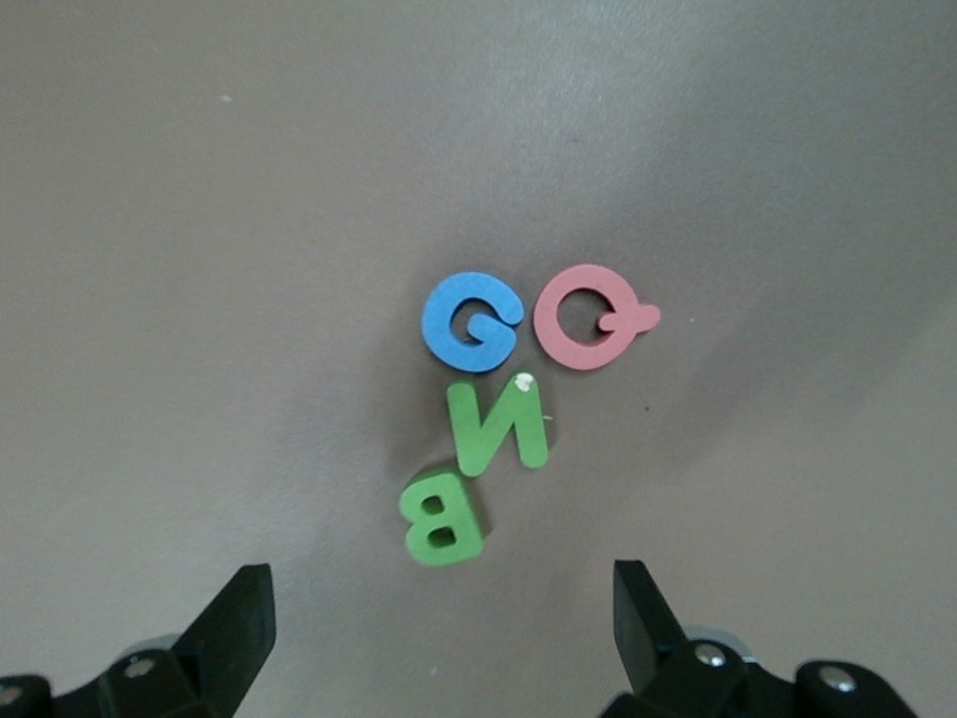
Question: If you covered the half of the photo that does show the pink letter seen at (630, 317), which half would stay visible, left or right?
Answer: Left.

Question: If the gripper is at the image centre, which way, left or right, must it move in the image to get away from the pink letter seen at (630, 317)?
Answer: Left.

